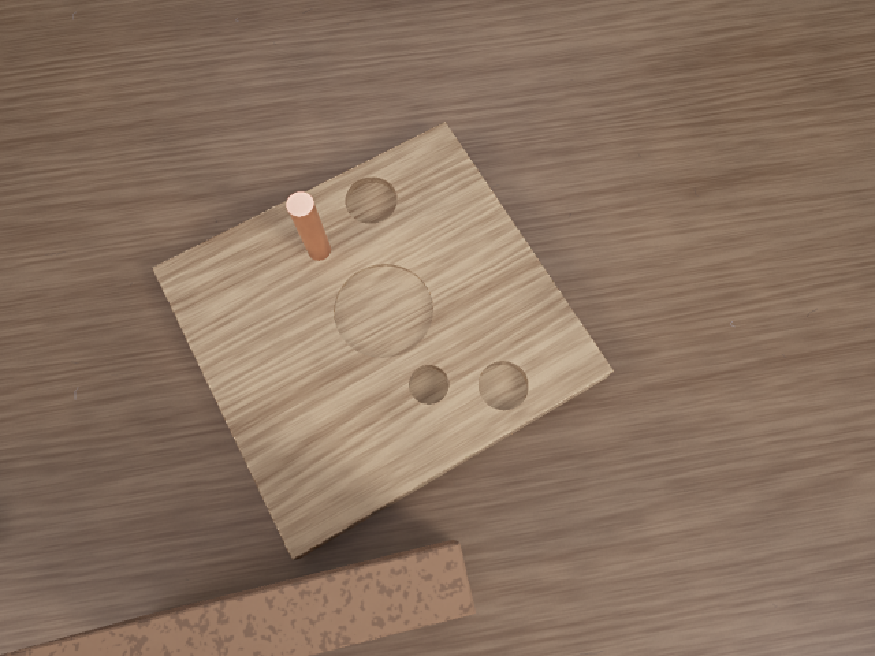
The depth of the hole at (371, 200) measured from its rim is 0.3 inches.
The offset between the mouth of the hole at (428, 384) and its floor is 0.4 inches.
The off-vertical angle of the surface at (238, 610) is 90°.
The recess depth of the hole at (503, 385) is 0.3 inches.
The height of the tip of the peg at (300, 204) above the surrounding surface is 2.0 inches.
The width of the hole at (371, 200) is 1.1 inches.
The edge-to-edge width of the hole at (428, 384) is 0.8 inches.
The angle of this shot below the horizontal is 73°.
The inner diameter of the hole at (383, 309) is 2.1 inches.
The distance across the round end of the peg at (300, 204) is 0.5 inches.
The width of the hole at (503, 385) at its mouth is 1.0 inches.
